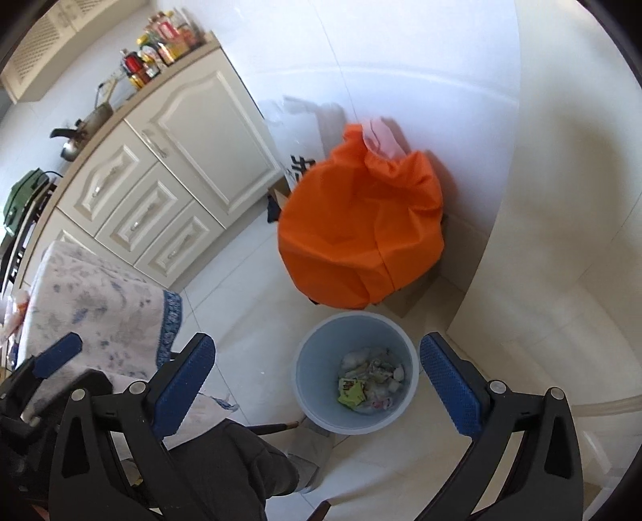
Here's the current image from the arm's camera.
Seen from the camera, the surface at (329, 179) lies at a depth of 45.4 centimeters.
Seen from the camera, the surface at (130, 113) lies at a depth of 53.7 centimeters.
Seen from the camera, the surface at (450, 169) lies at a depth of 38.2 centimeters.
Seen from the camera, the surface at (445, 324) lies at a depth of 64.7 centimeters.
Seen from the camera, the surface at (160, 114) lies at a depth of 61.4 centimeters.
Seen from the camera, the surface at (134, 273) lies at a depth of 88.0 centimeters.
